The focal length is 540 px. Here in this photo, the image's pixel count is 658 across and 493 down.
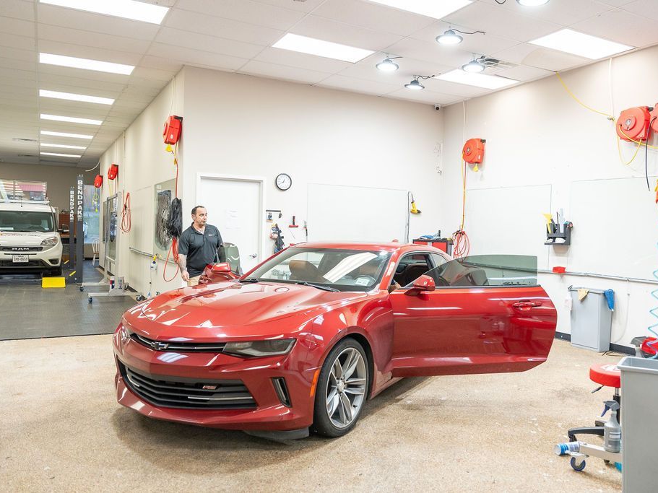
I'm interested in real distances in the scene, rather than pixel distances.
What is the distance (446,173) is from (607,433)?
6423mm

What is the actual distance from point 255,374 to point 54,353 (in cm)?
329

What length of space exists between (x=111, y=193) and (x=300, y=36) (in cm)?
999

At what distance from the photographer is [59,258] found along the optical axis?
463 inches

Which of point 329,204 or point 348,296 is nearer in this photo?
point 348,296

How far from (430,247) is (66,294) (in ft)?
24.4

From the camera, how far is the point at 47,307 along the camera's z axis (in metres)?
7.86

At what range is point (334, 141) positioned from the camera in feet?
26.1

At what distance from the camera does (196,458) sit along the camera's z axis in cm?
283

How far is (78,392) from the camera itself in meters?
3.94

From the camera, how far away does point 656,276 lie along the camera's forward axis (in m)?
5.76

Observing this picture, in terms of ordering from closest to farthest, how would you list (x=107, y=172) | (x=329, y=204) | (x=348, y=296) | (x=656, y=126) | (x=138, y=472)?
1. (x=138, y=472)
2. (x=348, y=296)
3. (x=656, y=126)
4. (x=329, y=204)
5. (x=107, y=172)

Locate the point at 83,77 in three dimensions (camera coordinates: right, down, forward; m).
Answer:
(-3.59, -2.47, 7.89)

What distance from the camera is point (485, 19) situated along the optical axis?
5.27 meters

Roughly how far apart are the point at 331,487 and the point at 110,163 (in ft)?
45.6

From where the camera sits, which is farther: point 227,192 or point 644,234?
point 227,192

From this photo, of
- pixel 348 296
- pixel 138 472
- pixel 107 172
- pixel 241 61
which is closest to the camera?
pixel 138 472

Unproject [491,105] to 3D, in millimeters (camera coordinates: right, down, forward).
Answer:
(2416, -2094, 8011)

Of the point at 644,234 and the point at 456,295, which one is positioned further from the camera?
the point at 644,234

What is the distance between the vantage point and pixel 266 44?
611 centimetres

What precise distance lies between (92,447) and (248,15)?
4131 mm

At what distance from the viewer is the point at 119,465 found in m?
2.74

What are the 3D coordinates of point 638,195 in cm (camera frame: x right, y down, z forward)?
(343, -57, 598)
